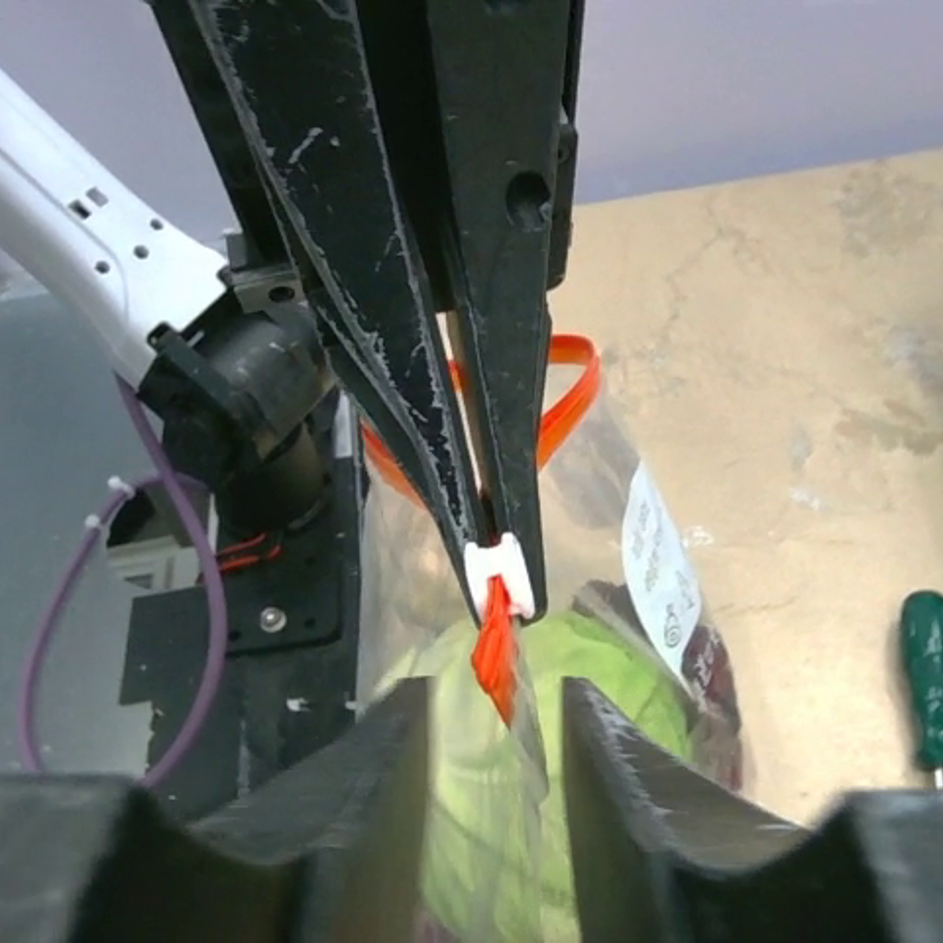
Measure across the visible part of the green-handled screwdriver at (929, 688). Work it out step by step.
True span ≈ 8.7 cm
Endpoints: (929, 590), (929, 773)
Span in the image = 773 - 590 = 183 px
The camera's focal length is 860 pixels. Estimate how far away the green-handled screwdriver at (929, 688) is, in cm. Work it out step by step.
Depth = focal length · true span / span in the image = 860 · 8.7 / 183 = 40.9 cm
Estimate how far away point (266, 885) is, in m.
0.043
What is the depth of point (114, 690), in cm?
44.2
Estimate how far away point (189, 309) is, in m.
0.392
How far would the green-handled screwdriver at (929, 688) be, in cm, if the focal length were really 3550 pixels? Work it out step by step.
Depth = focal length · true span / span in the image = 3550 · 8.7 / 183 = 168.8 cm
